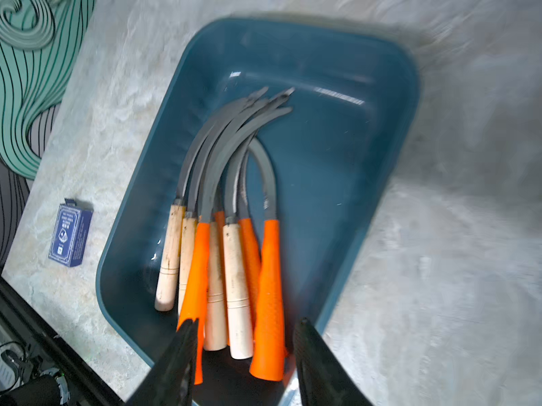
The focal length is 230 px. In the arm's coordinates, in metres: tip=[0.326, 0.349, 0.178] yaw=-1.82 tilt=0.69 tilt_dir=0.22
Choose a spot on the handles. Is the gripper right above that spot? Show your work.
Handles: at (227, 263)
Where the gripper would land: (297, 272)
Error right in the image ≈ -0.073 m
Error up in the image ≈ 0.009 m
Image right, in the arm's axes = (cos(yaw), sin(yaw)) = (cos(-1.82), sin(-1.82)) = (-0.247, -0.969)
Image up, in the arm's axes = (-sin(yaw), cos(yaw)) = (0.969, -0.247)
Move = error right * image right + error up * image up = -0.073 * (-0.247, -0.969) + 0.009 * (0.969, -0.247) = (0.027, 0.069) m
Goal = tip + move = (0.326, 0.349) + (0.027, 0.069) = (0.353, 0.418) m
Distance to move = sqrt(0.027^2 + 0.069^2) = 0.074 m
Lined up (within 0.02 m)? 0.074 >= 0.02, so no
